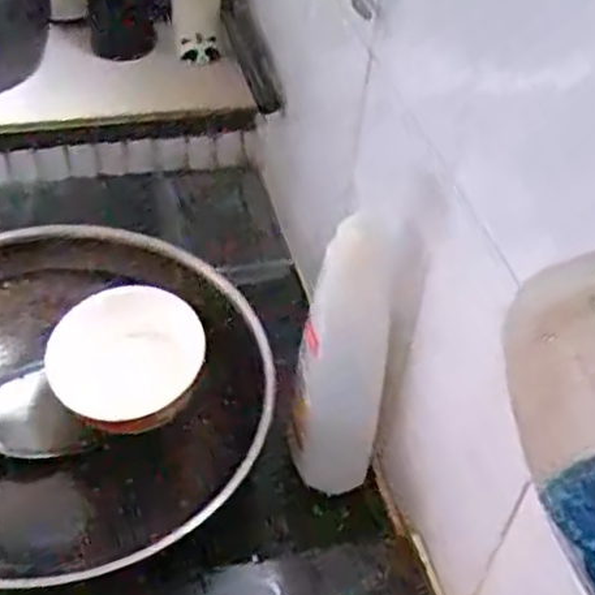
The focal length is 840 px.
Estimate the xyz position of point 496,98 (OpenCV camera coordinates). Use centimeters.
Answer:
(17.7, -17.8, 76.1)

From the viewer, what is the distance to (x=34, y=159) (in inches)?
34.21

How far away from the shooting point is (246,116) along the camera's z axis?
2.969ft

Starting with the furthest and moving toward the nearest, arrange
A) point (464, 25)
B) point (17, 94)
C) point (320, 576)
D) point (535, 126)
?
point (17, 94), point (535, 126), point (464, 25), point (320, 576)

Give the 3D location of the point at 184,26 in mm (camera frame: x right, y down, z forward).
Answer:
(-126, -302, 919)

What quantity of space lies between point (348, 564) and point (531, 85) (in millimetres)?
442

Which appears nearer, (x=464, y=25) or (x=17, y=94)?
(x=464, y=25)

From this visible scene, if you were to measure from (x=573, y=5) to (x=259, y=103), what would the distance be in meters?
0.329

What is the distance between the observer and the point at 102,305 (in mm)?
697

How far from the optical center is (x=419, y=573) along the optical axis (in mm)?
600

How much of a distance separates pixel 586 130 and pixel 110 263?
458 millimetres

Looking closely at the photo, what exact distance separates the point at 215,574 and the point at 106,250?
0.941 feet

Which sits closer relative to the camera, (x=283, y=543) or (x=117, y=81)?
(x=283, y=543)

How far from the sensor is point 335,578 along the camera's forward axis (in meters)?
0.597

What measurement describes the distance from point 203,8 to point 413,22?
32.7 cm

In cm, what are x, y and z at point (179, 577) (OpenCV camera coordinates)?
(-8.2, 19.1, 58.1)

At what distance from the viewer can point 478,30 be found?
69.5 centimetres

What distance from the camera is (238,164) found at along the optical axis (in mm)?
940

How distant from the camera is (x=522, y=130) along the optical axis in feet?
2.594

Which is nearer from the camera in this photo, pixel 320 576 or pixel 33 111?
pixel 320 576

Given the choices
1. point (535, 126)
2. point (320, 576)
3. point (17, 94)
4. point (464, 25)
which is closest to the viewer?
point (320, 576)

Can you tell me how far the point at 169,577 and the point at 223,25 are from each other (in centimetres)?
59.4

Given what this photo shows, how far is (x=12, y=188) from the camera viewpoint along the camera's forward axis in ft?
2.929
